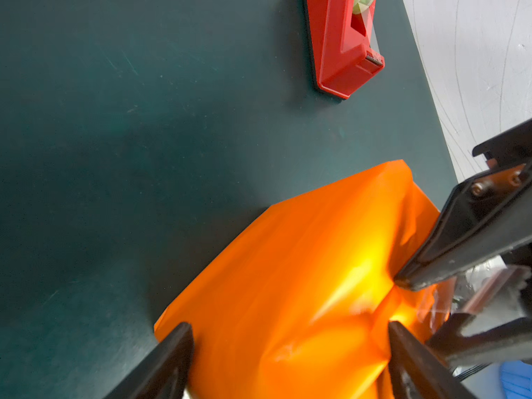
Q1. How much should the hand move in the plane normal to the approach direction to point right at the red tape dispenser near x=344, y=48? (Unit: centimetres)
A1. Shift 6.2 centimetres right and 11.6 centimetres up.

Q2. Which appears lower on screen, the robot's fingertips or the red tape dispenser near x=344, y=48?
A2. The robot's fingertips are lower in the picture.

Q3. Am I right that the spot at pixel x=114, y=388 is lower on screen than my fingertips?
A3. Yes.

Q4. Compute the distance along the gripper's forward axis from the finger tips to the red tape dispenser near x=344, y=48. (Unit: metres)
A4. Estimated 0.241 metres.

